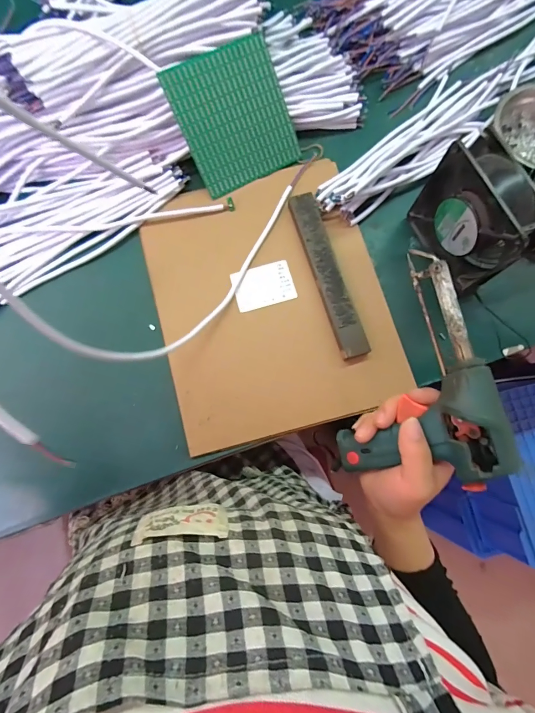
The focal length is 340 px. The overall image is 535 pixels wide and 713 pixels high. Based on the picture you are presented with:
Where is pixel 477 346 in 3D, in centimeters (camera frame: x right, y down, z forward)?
(24.9, -1.2, 40.7)

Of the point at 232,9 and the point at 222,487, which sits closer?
the point at 222,487

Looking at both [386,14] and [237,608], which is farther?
[386,14]

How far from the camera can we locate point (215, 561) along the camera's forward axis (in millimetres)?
205

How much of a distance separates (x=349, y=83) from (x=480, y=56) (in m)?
0.220

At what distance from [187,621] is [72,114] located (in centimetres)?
48.2

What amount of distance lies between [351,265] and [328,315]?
7.0 centimetres

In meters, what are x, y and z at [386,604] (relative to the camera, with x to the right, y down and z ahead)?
(0.069, 0.144, 0.198)

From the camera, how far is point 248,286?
0.405 meters

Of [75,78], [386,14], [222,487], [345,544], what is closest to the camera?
[345,544]

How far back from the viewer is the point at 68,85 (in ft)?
1.240

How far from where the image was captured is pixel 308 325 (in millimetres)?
405

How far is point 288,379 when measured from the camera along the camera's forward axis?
0.399m

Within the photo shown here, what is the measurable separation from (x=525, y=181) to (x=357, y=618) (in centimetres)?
37.3

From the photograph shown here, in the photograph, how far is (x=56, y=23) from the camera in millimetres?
369

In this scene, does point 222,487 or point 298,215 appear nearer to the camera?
point 222,487

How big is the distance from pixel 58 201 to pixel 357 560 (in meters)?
0.492

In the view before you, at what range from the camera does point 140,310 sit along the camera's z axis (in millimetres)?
534

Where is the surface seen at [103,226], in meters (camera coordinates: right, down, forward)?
(-0.205, -0.163, 0.429)

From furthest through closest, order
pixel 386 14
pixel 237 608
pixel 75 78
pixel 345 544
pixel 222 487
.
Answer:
pixel 386 14
pixel 75 78
pixel 222 487
pixel 345 544
pixel 237 608

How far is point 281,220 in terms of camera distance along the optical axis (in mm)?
423

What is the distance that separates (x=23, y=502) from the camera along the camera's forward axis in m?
0.484

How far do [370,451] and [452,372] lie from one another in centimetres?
10.1
